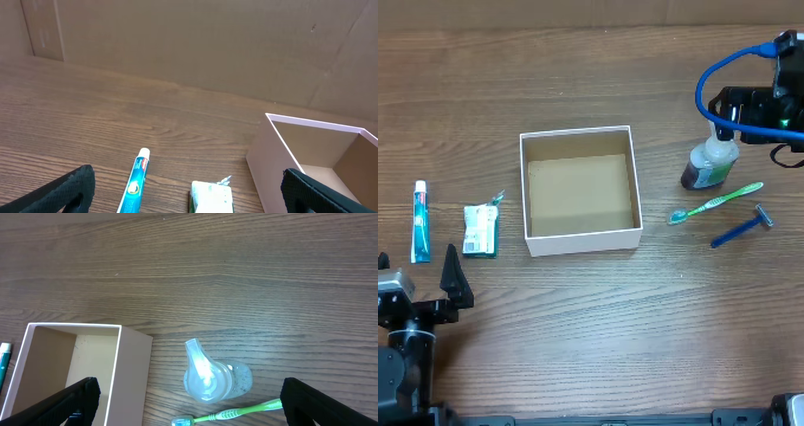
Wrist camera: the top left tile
Question: In which direction and by how much should the end effector translate sideways to align with the green-white packet at (x=210, y=198)? [metres]
Answer: 0.027m right.

Question: The toothpaste tube at (x=136, y=181) is the target. How far do I shift sideways and vertically to align? [metres]
Answer: Approximately 0.073m left and 0.134m down.

Question: How far should I advance the hand so its fingertips are level with the toothpaste tube at (x=136, y=181)? [metres]
Answer: Around 0.119m to go.

